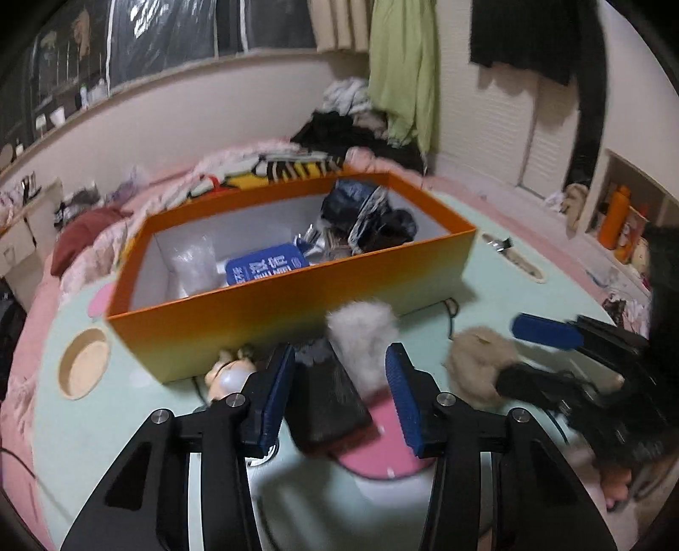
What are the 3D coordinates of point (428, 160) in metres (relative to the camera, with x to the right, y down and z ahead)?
(0.424, -0.605, 1.077)

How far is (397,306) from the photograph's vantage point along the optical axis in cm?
16.7

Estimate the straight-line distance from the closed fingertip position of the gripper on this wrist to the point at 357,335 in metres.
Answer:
0.016

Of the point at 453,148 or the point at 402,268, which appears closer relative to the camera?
the point at 402,268

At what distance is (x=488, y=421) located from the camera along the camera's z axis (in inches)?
2.57

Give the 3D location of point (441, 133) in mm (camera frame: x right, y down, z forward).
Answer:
(459, -690, 947)

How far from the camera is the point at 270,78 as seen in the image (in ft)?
3.338

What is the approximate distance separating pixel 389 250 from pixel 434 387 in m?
0.072

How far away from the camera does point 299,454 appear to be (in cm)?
11.1

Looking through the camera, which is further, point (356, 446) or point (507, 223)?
point (507, 223)

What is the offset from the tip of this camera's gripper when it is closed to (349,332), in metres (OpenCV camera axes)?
(0.005, -0.013, -0.003)

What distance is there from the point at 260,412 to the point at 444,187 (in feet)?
3.571

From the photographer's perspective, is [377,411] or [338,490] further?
[377,411]

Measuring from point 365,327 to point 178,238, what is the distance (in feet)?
0.600

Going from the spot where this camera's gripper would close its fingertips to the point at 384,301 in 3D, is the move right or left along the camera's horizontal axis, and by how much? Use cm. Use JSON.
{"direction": "right", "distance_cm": 2.8}

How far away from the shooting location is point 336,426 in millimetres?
102

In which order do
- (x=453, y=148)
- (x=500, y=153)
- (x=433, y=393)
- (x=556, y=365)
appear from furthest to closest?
1. (x=453, y=148)
2. (x=500, y=153)
3. (x=556, y=365)
4. (x=433, y=393)

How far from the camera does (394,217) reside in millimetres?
192

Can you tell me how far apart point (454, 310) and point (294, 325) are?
120 mm

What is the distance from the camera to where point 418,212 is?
8.05 inches

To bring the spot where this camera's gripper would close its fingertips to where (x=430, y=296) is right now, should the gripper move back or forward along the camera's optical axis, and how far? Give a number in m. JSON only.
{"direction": "forward", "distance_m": 0.045}

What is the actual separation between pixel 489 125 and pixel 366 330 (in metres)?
1.055

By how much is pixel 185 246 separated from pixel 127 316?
0.412ft

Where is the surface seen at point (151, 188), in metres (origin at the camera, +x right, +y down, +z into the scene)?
(-0.951, -0.510, 1.003)

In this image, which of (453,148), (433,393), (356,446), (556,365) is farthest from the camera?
(453,148)

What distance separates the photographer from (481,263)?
0.750ft

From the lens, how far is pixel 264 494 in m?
0.094
